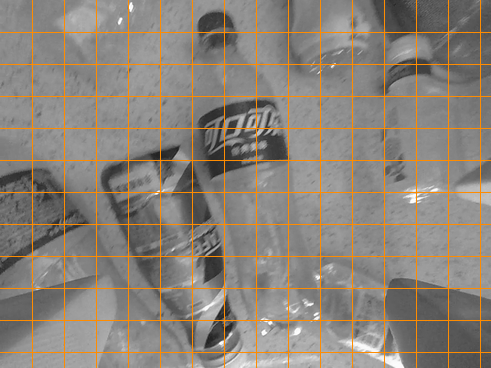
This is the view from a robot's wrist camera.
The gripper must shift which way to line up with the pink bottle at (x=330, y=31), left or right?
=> right
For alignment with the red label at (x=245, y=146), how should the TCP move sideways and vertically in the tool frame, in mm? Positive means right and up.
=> -3, +4
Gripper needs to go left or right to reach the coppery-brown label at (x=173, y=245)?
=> left
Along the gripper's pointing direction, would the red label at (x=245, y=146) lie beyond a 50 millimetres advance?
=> yes
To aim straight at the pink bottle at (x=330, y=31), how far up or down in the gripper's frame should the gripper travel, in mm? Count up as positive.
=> +74
